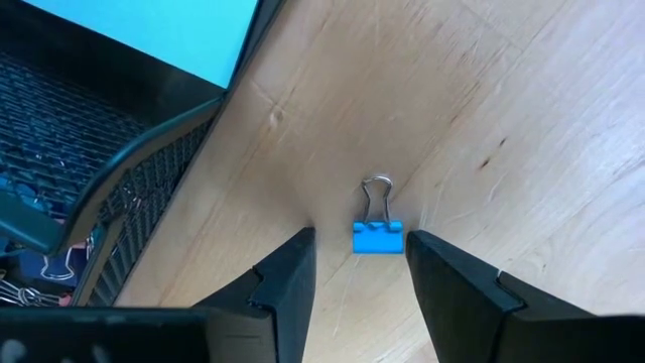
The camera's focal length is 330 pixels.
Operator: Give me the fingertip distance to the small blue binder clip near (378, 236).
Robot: 0.3 inches
